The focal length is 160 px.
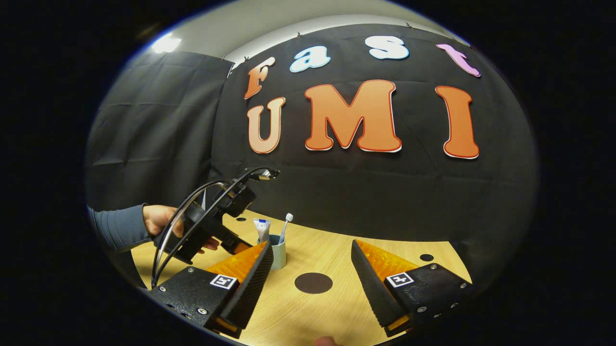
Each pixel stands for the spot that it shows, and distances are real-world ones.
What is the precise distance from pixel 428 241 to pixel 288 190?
622 millimetres

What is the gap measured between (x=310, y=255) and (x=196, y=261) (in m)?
0.341

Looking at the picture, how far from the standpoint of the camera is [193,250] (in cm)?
18.7

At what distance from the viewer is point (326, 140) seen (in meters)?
0.552

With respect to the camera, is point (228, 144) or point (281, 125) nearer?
point (281, 125)

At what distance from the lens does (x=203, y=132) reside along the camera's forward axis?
770 millimetres

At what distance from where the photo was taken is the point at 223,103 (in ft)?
2.654

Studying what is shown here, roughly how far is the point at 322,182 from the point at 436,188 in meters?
0.418

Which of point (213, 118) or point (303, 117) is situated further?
point (213, 118)

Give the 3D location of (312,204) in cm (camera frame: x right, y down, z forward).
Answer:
(0.9, 12.7, 61.1)

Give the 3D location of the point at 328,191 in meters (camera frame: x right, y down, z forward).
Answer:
(0.070, 0.063, 0.571)

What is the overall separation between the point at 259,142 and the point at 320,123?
1.151 feet

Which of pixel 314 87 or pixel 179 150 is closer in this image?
pixel 314 87

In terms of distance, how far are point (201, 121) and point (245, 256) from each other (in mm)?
1024

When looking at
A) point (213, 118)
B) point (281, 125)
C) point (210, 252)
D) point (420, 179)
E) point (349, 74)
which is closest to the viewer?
point (210, 252)

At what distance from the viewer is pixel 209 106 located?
771 mm

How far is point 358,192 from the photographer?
1.684ft

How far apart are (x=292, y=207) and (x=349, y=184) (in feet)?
0.932

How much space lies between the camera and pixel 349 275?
297mm

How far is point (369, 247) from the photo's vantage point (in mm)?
121

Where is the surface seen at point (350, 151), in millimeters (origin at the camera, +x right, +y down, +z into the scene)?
(139, -101, 512)

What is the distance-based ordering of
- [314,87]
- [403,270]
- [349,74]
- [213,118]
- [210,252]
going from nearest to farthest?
[403,270] → [210,252] → [349,74] → [314,87] → [213,118]

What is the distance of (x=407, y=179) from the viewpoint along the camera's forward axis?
0.419 m
